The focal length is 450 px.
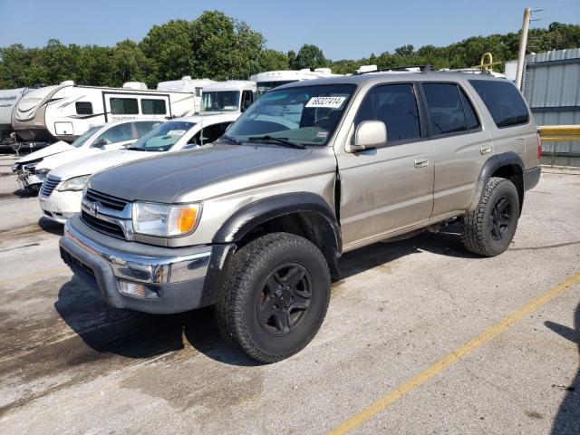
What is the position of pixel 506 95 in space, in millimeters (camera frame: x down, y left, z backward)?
(-1382, -2450, -5098)

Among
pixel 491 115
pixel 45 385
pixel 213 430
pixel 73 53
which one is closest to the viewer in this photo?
pixel 213 430

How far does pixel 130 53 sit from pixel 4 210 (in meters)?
43.3

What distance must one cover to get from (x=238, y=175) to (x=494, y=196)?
306 centimetres

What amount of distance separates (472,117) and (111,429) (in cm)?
417

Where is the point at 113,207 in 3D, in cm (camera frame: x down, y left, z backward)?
(-7, 118, -301)

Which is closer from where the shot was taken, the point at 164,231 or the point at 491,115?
the point at 164,231

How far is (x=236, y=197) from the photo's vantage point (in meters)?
2.83

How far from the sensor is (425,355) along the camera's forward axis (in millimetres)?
3115

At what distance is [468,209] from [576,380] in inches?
85.2

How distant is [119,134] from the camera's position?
9633 millimetres

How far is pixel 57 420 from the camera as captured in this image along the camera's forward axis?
2578 mm

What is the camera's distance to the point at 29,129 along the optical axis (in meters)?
17.6

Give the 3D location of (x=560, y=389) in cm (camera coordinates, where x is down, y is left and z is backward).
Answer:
(103, -163, -270)

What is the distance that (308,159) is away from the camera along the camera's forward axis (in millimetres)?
3248

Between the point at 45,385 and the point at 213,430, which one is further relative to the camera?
the point at 45,385

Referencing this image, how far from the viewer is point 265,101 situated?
439cm

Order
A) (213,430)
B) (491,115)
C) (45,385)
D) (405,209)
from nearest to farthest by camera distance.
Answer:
1. (213,430)
2. (45,385)
3. (405,209)
4. (491,115)

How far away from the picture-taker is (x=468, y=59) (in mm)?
70875

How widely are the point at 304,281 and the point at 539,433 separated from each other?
160 cm

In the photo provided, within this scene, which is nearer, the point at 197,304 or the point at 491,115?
the point at 197,304

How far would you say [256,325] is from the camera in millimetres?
2879

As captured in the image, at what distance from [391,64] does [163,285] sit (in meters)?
76.2
